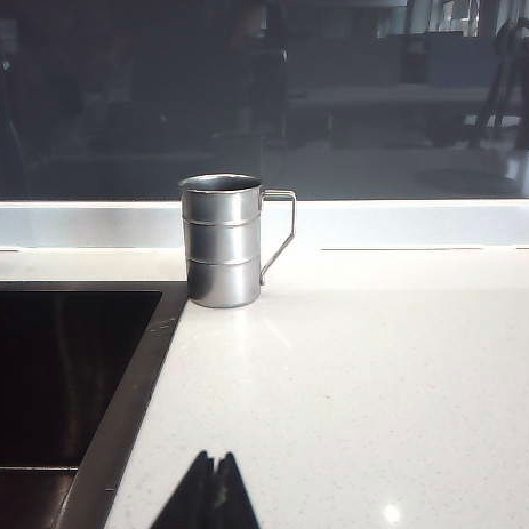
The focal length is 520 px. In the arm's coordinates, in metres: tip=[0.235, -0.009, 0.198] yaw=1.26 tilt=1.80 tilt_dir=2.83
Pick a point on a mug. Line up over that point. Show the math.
Mug: pixel (221, 240)
Spot straight below the gripper: below the image
Gap right in the image: about -0.037 m
Gap up in the image: about 0.343 m
Image right, in the arm's axes = (cos(yaw), sin(yaw)) = (cos(1.26), sin(1.26)) = (0.306, 0.952)
Image up, in the arm's axes = (-sin(yaw), cos(yaw)) = (-0.952, 0.306)
Move = gap right * image right + gap up * image up = -0.037 * (0.306, 0.952) + 0.343 * (-0.952, 0.306) = (-0.338, 0.070) m
New position = tip + move = (0.235, -0.009) + (-0.338, 0.070) = (-0.103, 0.061) m
Distance to move = sqrt((-0.338)^2 + 0.070^2) = 0.345 m
Already lined up (within 0.02 m)? 0.345 >= 0.02, so no
